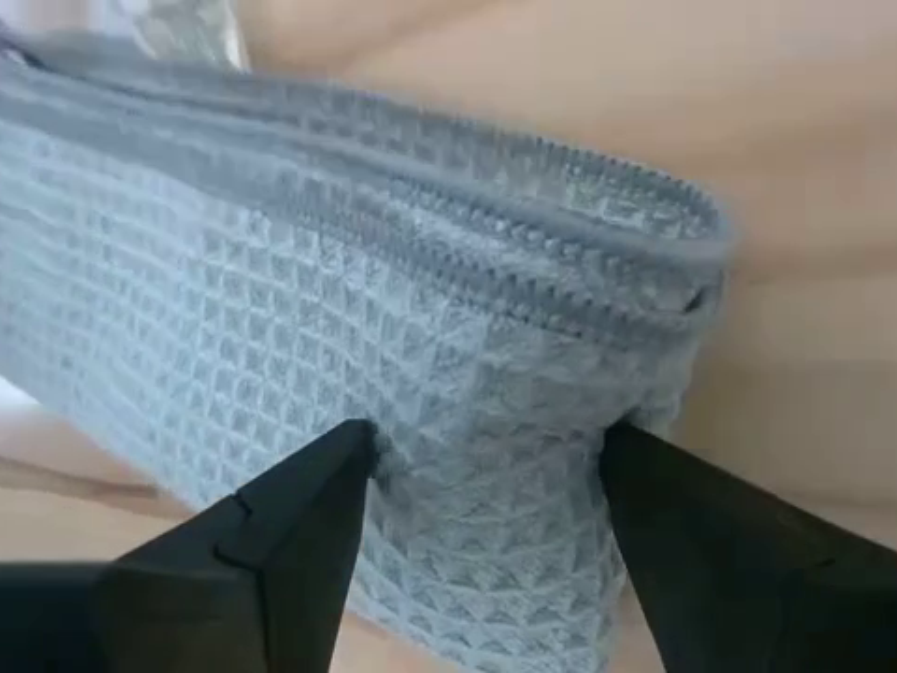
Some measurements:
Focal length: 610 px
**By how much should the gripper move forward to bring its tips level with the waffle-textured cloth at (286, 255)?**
2.7 centimeters.

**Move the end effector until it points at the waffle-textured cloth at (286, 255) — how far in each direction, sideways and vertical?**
4.3 centimeters to the left, 2.8 centimeters up.

